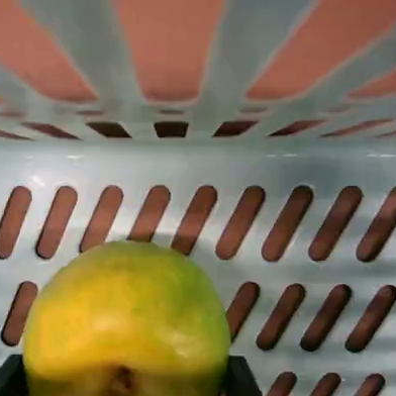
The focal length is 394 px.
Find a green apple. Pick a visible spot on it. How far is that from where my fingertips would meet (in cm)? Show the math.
Where the fingertips would meet: at (129, 366), depth ≈ 15.6 cm
Green apple: at (126, 347), depth ≈ 12.0 cm
Forward = object depth − fingertip depth = 12.0 − 15.6 = -3.6 cm
Right of the fingertips ≈ 0.1 cm
Down from the fingertips ≈ -1.8 cm
Straight-line distance = √(forward² + right² + down²) = √((-3.6)² + 0.1² + (-1.8)²) = 4.0 cm
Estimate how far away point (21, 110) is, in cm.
9.3
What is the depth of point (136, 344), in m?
0.120
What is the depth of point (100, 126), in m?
0.121
